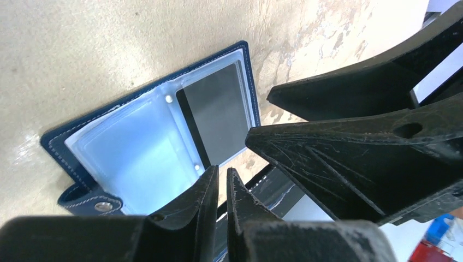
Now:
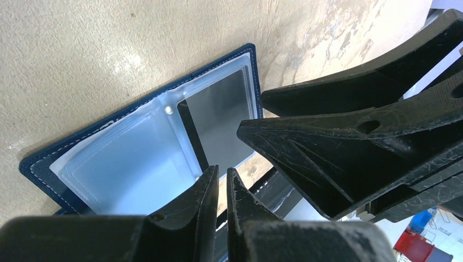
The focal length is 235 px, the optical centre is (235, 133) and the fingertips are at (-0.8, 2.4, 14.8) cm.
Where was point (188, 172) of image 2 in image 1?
[187, 158]
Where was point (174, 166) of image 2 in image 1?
[174, 151]
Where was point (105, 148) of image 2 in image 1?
[111, 127]
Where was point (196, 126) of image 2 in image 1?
[194, 115]
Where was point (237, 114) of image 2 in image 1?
[233, 106]
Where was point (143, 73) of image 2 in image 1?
[146, 65]
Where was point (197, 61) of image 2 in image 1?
[194, 55]
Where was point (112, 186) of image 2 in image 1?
[117, 162]
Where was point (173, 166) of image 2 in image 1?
[173, 151]
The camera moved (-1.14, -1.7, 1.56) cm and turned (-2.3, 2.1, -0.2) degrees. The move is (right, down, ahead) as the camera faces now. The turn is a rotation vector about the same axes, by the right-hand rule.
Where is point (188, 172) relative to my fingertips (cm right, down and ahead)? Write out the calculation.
In image 1: (187, 158)
Lens distortion: small
With the camera's turn undone = (187, 158) rotated by (2.3, -2.1, 0.2) degrees = (178, 148)
Disparity in y = 148 - 172 = -24 px
Pixels from centre = 148 - 133 = 15 px
Depth = (focal length * move down - pixels from centre * move ahead) / disparity = (235 * (-1.7) - 15 * 1.56) / (-24) = (-399.5 - 23.4) / (-24) = -422.9 / (-24) = 17.6 cm
Right of the camera = (x - centre x) * depth / focal length = (188 - 235) * 17.6 / 235 = -3.5 cm
Down from the camera = (y - centre y) * depth / focal length = (172 - 133) * 17.6 / 235 = 2.9 cm
From the fingertips = (right, down, depth) - fingertips = (-3.5, 2.9, 17.6) - (-0.8, 2.4, 14.8) = (-2.7, 0.5, 2.8) cm
Between the fingers? no
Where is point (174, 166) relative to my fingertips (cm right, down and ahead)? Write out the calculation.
In image 1: (174, 151)
Lens distortion: small
With the camera's turn undone = (174, 151) rotated by (2.3, -2.1, 0.2) degrees = (165, 141)
Disparity in y = 141 - 166 = -25 px
Pixels from centre = 141 - 133 = 8 px
Depth = (focal length * move down - pixels from centre * move ahead) / disparity = (235 * (-1.7) - 8 * 1.56) / (-25) = (-399.5 - 12.48) / (-25) = -411.98 / (-25) = 16.5 cm
Right of the camera = (x - centre x) * depth / focal length = (174 - 235) * 16.5 / 235 = -4.3 cm
Down from the camera = (y - centre y) * depth / focal length = (166 - 133) * 16.5 / 235 = 2.3 cm
From the fingertips = (right, down, depth) - fingertips = (-4.3, 2.3, 16.5) - (-0.8, 2.4, 14.8) = (-3.5, -0.1, 1.7) cm
Between the fingers? maybe
